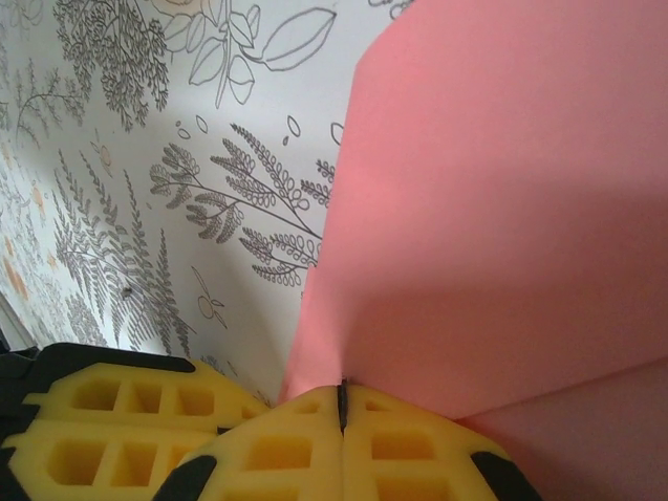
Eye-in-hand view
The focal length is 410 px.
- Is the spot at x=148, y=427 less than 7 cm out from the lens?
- no
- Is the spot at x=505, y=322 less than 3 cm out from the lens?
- no
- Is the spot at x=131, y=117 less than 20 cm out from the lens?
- yes
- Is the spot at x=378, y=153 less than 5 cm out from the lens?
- no
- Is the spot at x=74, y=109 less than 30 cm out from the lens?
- yes
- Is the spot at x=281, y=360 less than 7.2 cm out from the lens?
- no
